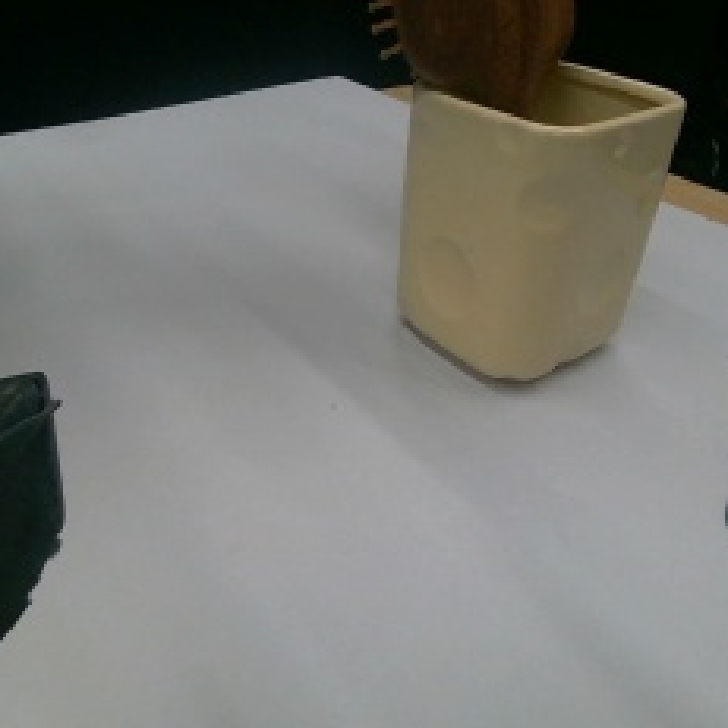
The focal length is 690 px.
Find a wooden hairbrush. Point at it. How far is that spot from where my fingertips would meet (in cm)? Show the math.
Where the fingertips would meet: at (387, 389), depth ≈ 11.2 cm
Wooden hairbrush: at (480, 23), depth ≈ 23.5 cm
Ahead = object depth − fingertip depth = 23.5 − 11.2 = 12.3 cm
Right of the fingertips ≈ 4.2 cm
Down from the fingertips ≈ -11.9 cm
Straight-line distance = √(ahead² + right² + down²) = √(12.3² + 4.2² + (-11.9)²) = 17.6 cm
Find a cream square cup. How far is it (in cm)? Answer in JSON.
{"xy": [531, 193], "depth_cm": 23.2}
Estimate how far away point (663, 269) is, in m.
0.369
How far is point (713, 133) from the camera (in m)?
1.687
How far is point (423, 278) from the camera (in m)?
0.289
